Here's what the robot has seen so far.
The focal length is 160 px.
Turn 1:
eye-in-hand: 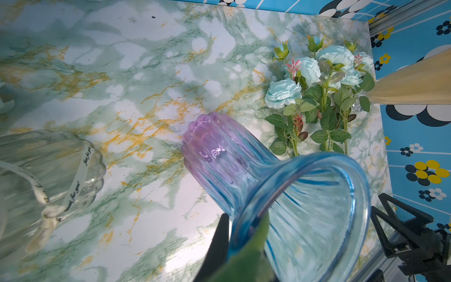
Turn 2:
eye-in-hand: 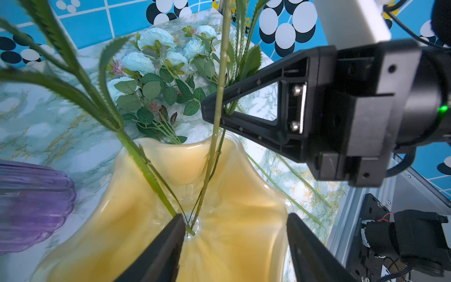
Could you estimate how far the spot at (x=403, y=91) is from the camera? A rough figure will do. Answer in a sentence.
Its depth is about 7 cm.

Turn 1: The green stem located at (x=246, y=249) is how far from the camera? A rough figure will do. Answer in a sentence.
Its depth is about 7 cm.

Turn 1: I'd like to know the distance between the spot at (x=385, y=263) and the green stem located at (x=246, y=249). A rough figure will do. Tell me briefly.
Straight line: 81 cm.

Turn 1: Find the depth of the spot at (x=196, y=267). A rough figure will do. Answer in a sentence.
Its depth is about 27 cm.

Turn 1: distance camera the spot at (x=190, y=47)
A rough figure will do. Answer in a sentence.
It's about 28 cm away.

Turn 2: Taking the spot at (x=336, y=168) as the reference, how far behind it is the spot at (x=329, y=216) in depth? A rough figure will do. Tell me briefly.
Looks like 29 cm.

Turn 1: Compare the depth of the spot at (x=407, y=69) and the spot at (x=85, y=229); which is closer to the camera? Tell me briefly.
The spot at (x=85, y=229), by the look of it.

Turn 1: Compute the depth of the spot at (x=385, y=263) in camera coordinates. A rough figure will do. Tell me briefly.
About 55 cm from the camera.

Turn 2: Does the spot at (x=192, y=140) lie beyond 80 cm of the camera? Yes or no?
No.

